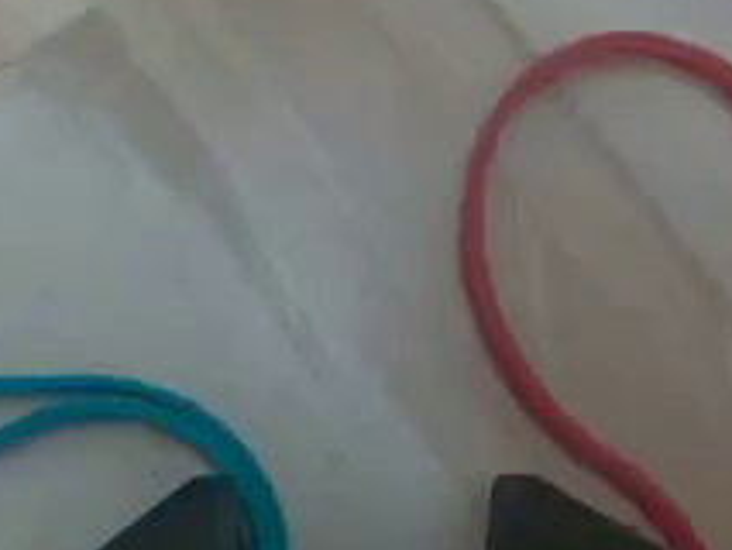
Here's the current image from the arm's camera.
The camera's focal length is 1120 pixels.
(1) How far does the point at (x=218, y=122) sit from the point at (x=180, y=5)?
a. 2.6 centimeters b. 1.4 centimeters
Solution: b.
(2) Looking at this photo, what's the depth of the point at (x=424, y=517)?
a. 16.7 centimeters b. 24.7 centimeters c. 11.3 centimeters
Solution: c.
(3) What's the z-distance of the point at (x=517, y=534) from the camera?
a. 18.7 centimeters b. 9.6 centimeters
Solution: b.
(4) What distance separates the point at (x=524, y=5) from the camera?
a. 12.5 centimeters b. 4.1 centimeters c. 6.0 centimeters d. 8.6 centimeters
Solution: a.
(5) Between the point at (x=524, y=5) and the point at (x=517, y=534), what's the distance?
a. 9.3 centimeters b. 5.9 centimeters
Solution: b.
